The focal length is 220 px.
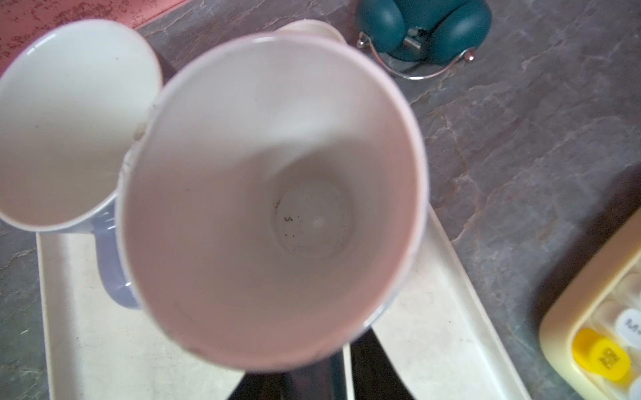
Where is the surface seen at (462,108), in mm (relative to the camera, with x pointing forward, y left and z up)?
(162, -105, 58)

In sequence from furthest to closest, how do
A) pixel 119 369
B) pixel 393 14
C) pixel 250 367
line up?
pixel 119 369, pixel 393 14, pixel 250 367

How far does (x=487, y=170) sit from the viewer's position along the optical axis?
15.2 cm

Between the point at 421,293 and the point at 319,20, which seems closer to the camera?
the point at 421,293

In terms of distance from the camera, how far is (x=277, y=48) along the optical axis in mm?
63

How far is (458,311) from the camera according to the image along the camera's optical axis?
135 millimetres

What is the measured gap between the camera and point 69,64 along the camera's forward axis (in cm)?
10.4

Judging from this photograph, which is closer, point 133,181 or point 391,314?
point 133,181

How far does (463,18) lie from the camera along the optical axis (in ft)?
0.431

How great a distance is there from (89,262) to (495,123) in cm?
31.6

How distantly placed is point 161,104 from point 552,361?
20.7cm

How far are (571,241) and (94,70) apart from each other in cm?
27.7

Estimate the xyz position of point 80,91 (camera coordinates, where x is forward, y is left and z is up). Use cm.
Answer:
(11.3, 11.8, 4.8)

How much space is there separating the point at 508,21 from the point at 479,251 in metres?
0.165

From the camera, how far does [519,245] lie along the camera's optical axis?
14.1cm

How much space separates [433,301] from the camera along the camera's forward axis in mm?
138

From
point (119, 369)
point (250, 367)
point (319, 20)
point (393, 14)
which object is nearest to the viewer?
point (250, 367)

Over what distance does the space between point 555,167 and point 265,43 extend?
7.55 inches

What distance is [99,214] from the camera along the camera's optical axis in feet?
0.269

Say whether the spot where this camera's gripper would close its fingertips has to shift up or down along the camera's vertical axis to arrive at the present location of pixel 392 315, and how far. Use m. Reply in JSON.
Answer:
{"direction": "down", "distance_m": 0.020}

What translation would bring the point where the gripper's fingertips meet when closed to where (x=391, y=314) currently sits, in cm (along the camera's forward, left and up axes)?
(4.6, -4.8, -2.0)

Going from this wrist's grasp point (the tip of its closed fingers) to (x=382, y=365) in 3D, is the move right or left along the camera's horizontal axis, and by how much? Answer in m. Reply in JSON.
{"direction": "right", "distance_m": 0.020}

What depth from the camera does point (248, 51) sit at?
6.4cm

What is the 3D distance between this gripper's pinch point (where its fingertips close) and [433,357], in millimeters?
90

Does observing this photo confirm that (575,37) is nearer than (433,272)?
No

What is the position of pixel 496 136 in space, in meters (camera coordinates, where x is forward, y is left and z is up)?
(0.155, -0.124, 0.038)

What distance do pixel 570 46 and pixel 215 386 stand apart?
329mm
